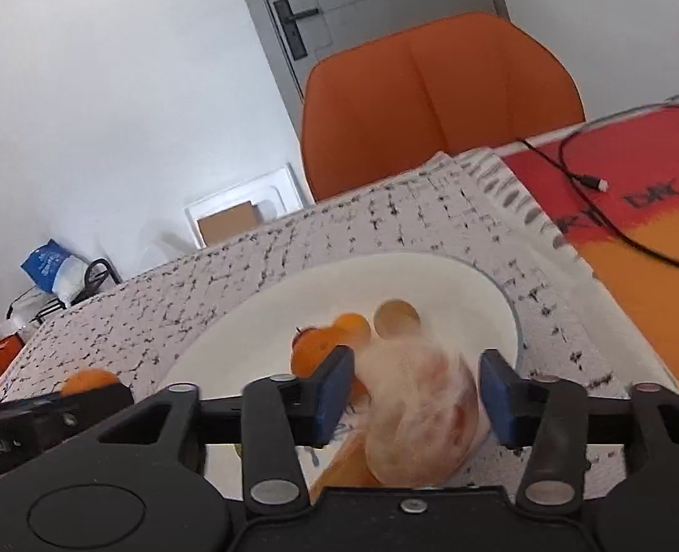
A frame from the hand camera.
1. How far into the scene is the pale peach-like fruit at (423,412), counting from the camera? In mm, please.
roughly 120 millimetres
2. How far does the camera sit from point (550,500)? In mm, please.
roughly 53 millimetres
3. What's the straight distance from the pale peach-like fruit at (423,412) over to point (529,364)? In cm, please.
roughly 12.0 centimetres
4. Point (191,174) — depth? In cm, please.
roughly 175.8 centimetres
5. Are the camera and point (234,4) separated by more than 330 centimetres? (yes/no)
no
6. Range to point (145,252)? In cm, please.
roughly 175.1 centimetres
